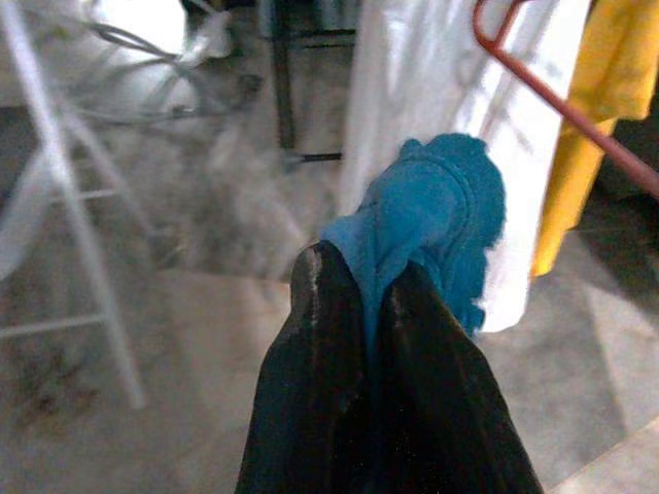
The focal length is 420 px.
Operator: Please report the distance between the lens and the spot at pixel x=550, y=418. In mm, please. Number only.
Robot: 702
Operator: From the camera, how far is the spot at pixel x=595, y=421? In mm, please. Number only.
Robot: 702
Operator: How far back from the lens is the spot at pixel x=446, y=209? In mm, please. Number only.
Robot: 90
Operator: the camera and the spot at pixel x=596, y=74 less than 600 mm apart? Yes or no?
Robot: Yes
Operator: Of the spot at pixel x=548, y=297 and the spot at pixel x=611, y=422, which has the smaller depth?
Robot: spot at pixel x=611, y=422
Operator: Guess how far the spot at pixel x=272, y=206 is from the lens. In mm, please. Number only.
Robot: 988
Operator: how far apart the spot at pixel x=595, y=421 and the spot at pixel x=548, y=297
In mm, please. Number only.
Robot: 237
